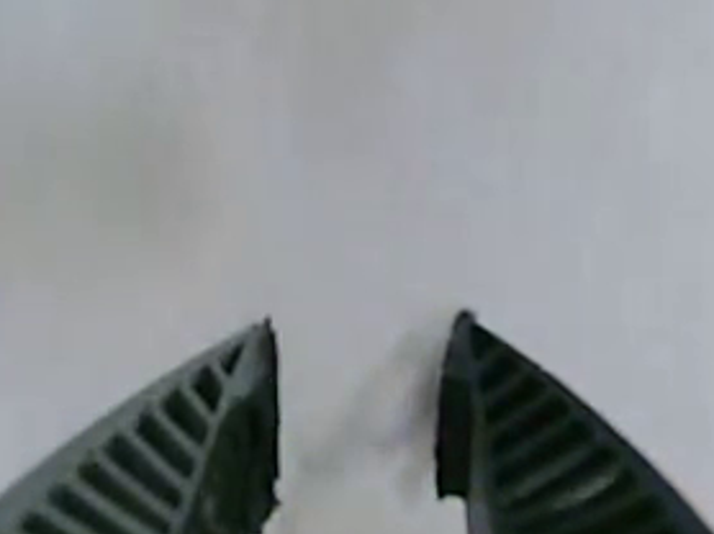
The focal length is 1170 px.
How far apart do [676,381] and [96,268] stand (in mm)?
80

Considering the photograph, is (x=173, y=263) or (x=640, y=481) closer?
(x=640, y=481)

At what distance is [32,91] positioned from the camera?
156 mm

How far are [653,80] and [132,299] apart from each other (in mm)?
76

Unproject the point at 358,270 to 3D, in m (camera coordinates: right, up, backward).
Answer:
(0.000, 0.000, -0.159)

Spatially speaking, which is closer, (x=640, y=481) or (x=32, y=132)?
(x=640, y=481)

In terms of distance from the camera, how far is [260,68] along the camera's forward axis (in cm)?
15.5

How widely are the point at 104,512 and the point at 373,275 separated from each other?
2.68 inches

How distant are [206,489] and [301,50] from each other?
2.73 inches

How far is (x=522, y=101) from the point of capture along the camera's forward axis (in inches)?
6.13

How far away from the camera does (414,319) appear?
0.525ft

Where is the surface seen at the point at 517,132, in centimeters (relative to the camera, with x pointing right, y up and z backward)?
(2.2, 1.8, -15.6)

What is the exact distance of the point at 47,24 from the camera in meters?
0.154

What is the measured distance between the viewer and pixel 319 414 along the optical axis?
0.531ft

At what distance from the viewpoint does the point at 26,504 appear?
3.87 inches

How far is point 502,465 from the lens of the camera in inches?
4.27

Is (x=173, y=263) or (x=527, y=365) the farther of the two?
(x=173, y=263)

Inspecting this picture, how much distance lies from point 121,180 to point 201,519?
6.6cm

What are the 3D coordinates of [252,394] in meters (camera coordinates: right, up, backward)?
(-0.010, -0.012, -0.117)

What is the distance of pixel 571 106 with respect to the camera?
156mm

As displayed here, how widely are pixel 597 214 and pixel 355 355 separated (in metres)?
0.038
